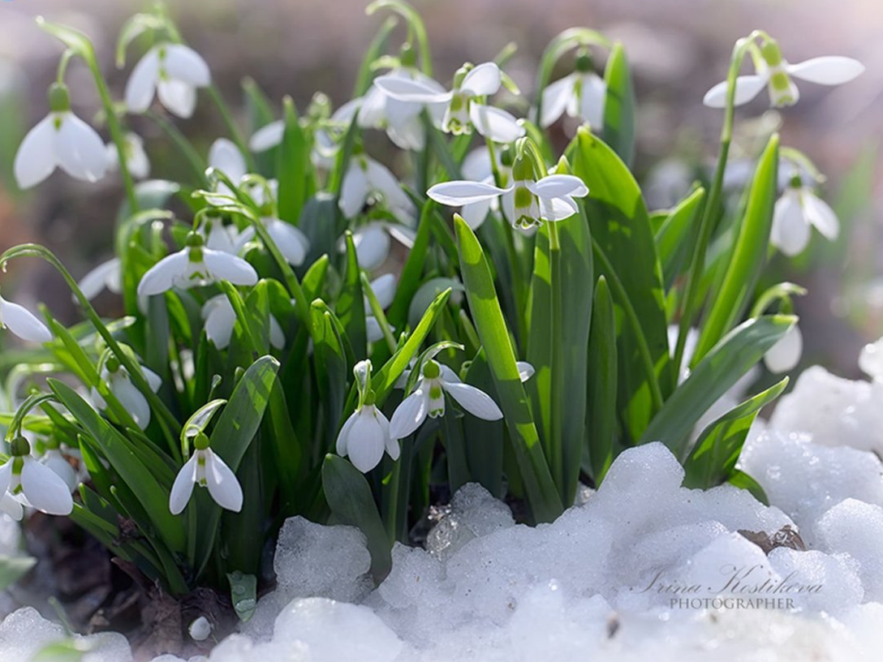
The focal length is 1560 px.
Question: Looking at the picture, what's the actual width of the drooping flower head at x=60, y=146?
Answer: 2.3 cm

Question: how wide would u say the flower stem at x=709, y=208 is
Answer: 0.3 cm

Question: Give an estimate of the distance between the narrow green leaf at x=507, y=376 and the clump of snowdrops at x=372, y=346.
(A) 5.6 cm
(B) 4.0 cm
(C) 2.8 cm
Answer: A

Question: How long is the snowdrop flower at x=784, y=77 physically?
(A) 4.0 cm
(B) 7.1 cm
Answer: A

